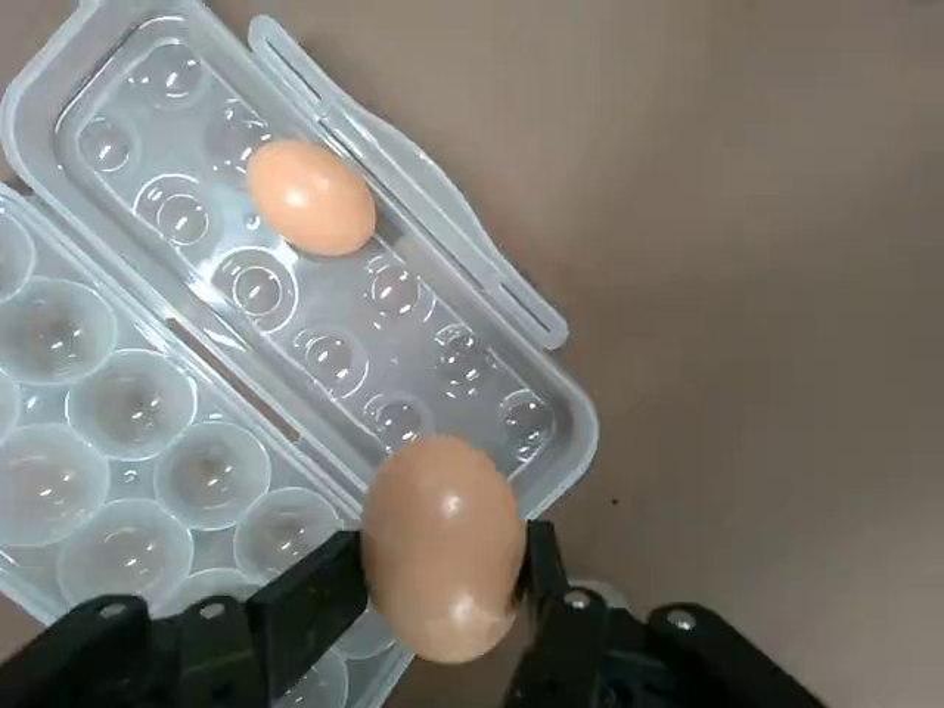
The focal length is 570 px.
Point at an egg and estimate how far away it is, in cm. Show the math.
Location: (444, 527)
Edge pixels: (443, 435), (443, 663)
Span in the image = 663 - 435 = 228 px
Real span ~ 5.5 cm
Depth = focal length * real span / span in the image = 570 * 5.5 / 228 = 13.8 cm
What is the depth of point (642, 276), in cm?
28.9
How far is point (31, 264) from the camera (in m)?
0.261
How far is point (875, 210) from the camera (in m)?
0.291
